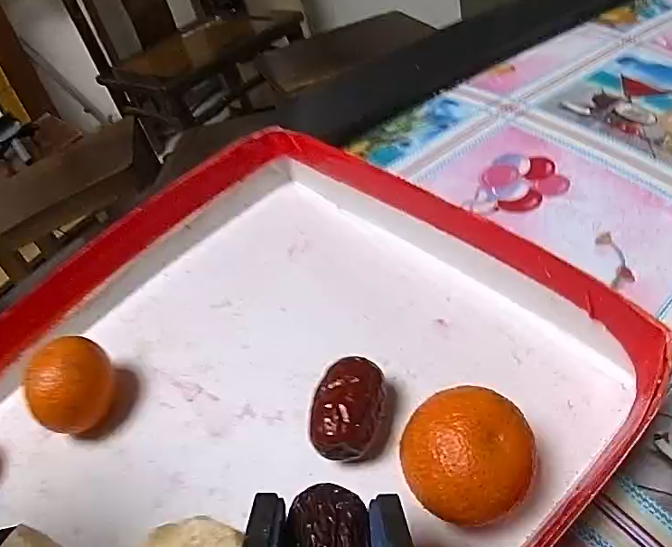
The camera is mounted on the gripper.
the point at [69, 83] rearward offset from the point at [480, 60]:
138cm
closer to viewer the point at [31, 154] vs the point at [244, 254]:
the point at [244, 254]
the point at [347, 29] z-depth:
119cm
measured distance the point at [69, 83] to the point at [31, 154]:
40cm
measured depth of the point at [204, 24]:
150cm
